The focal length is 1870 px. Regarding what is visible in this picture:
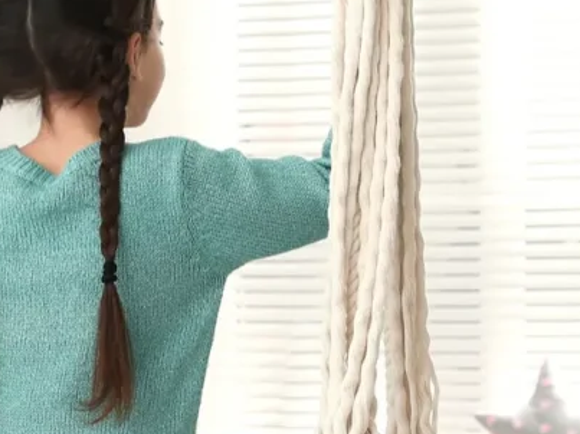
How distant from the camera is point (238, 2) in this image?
5665mm

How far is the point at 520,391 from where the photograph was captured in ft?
17.7

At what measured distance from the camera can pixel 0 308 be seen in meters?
1.69

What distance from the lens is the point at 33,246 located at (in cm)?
168

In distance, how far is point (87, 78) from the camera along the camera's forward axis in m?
1.72

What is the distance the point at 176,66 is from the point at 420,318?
407cm

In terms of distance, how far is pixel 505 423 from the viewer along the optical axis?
15.9 feet

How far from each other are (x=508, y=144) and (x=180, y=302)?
383cm

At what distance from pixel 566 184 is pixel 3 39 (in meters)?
3.79

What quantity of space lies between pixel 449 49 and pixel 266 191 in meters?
3.91

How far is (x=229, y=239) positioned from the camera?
1.67m

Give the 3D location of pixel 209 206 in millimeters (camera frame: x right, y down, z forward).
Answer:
(-72, -10, 1662)

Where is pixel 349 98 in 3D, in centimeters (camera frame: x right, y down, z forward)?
(5, -10, 158)

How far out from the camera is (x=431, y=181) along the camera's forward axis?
552cm

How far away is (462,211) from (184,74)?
0.94 m

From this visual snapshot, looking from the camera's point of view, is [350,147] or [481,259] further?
[481,259]

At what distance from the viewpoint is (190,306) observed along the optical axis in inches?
66.3

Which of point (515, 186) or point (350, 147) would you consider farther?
point (515, 186)

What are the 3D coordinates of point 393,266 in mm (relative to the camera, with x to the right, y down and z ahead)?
(87, 42, 1569)

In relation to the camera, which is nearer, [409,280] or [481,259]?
[409,280]

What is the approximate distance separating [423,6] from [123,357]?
400 cm
